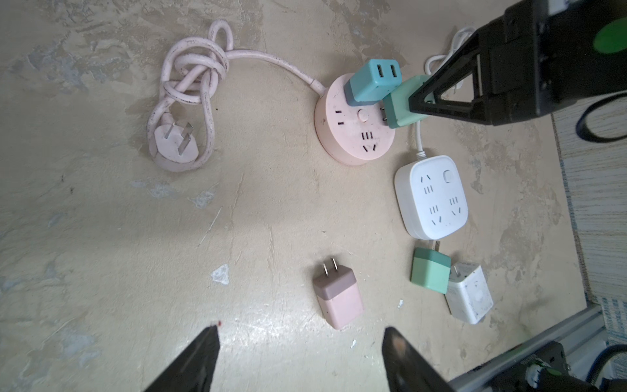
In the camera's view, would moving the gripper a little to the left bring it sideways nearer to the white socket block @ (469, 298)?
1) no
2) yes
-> 1
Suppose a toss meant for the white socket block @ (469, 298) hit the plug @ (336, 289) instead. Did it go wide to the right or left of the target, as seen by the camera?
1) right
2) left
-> 2
